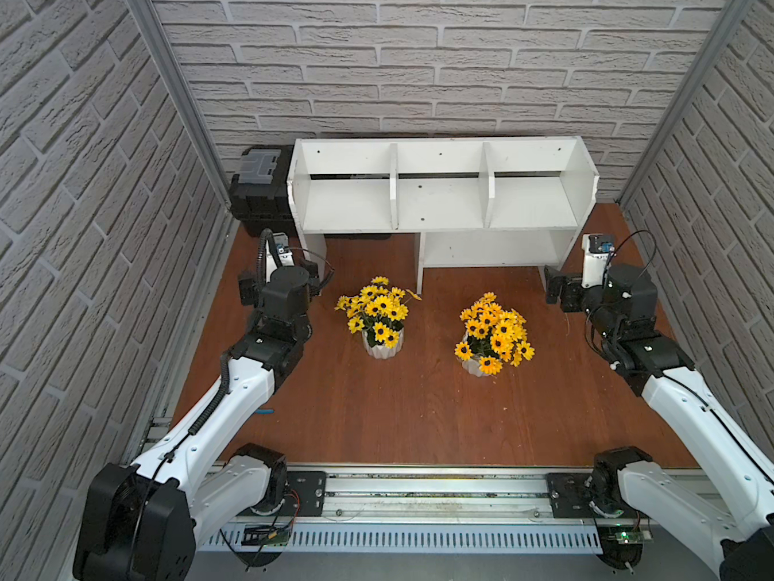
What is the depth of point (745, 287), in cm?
82.8
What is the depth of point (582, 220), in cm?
83.9
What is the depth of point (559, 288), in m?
0.74
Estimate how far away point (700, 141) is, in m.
0.96
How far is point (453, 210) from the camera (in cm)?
91.2
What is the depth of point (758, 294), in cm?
79.4
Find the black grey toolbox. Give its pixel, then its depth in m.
(259, 194), 1.026 m
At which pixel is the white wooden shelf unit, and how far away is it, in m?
(472, 200), 0.894 m
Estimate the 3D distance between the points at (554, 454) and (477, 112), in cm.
79.4
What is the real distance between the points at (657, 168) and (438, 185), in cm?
64.8
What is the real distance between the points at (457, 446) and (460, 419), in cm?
5.3
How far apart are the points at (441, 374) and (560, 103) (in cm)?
71.8
